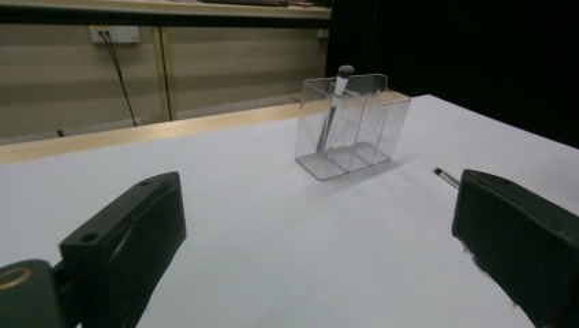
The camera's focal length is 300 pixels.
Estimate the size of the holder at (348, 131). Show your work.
Physical size ≈ 12.0 cm
Opposite edges: (348, 171), (357, 76)
Apparent size = √((357 − 348)² + (171 − 76)²) = 95 px
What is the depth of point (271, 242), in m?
0.255
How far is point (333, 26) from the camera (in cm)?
132.7
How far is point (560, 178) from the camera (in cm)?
40.2
